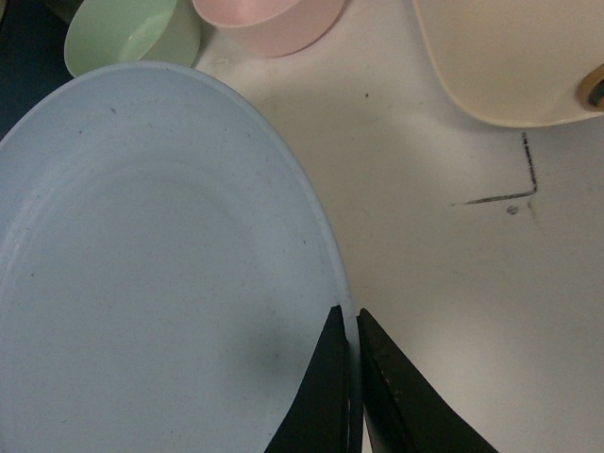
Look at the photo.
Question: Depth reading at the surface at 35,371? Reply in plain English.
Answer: The depth at the surface at 35,371 is 16.9cm.

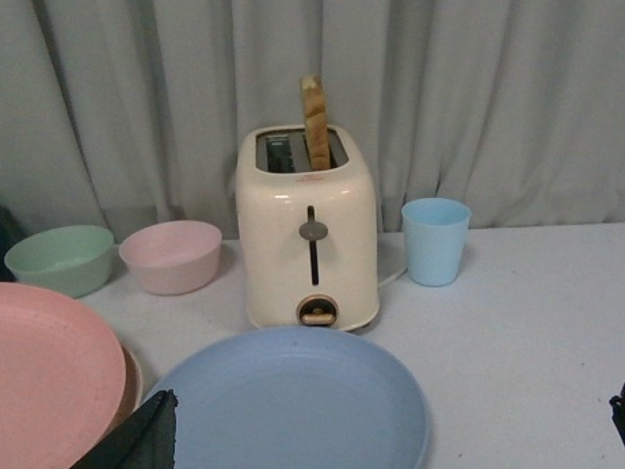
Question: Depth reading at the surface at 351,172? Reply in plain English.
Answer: The depth at the surface at 351,172 is 48.4cm.

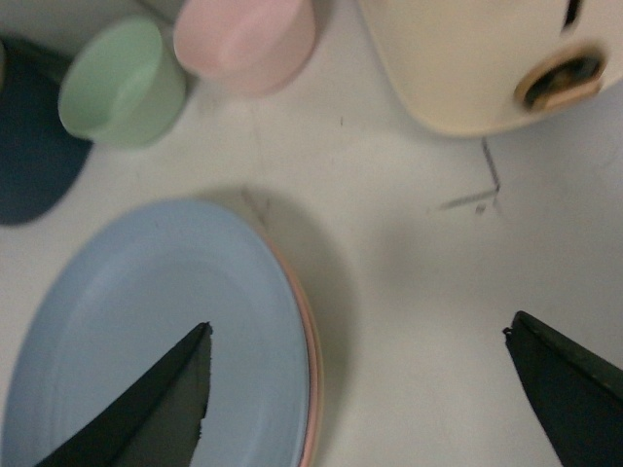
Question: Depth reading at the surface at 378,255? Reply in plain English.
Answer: The depth at the surface at 378,255 is 22.4cm.

